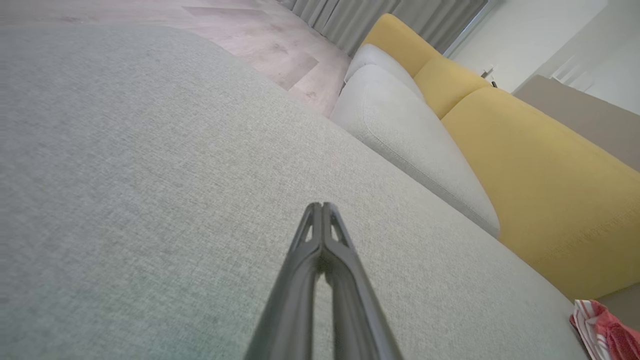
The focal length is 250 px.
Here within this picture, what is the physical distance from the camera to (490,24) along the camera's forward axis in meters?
2.342

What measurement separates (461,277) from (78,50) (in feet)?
1.389

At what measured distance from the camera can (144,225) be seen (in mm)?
129

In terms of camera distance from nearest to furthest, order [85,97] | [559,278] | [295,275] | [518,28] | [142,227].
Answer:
1. [295,275]
2. [142,227]
3. [85,97]
4. [559,278]
5. [518,28]

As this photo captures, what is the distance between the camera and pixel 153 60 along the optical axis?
23.5cm

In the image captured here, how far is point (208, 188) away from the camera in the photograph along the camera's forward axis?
0.542 ft

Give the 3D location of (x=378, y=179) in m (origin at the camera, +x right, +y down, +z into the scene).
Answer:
(0.077, -0.014, 0.317)

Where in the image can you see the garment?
(602,330)

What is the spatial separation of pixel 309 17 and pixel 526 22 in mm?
2331

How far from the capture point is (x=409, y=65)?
2.460 meters

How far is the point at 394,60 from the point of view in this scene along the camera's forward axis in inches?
90.34

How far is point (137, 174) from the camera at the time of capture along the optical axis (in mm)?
145

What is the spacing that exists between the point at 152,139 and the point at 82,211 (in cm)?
6.8

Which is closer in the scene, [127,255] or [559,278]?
[127,255]

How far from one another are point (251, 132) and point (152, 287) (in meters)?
0.156

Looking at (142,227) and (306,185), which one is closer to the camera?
(142,227)

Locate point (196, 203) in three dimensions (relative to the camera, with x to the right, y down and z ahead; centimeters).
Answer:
(-7.8, 0.8, 15.3)

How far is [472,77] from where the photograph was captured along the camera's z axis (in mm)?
1550
